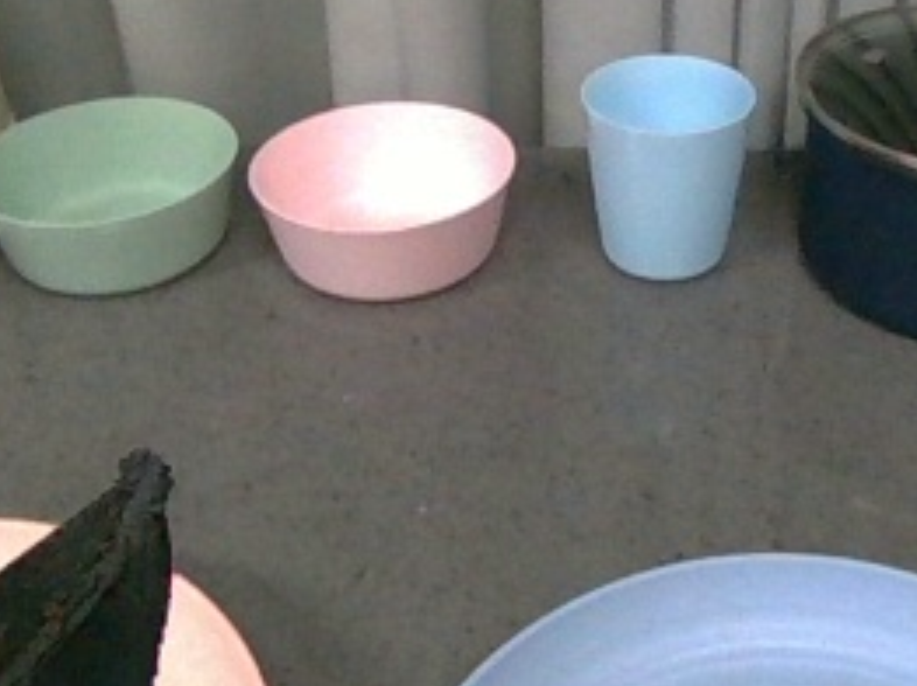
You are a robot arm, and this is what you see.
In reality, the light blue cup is 6.2 centimeters wide.
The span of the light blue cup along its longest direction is 10.3 centimeters.
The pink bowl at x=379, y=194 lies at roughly 65.8 centimeters from the camera.
